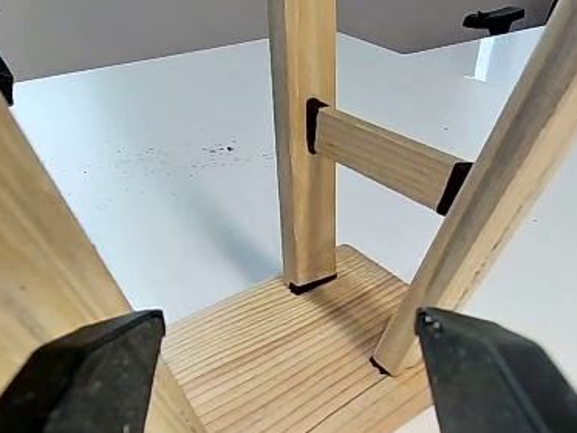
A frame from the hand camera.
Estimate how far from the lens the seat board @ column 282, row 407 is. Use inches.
9.4
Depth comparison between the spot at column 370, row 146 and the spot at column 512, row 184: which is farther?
spot at column 370, row 146
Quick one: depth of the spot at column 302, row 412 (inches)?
9.3
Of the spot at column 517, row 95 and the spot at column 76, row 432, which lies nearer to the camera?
spot at column 76, row 432
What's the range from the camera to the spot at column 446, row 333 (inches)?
3.3
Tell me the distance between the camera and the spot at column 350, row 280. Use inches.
12.9
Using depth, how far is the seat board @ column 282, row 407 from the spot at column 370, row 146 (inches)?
5.6
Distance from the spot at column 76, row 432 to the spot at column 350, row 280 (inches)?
10.9
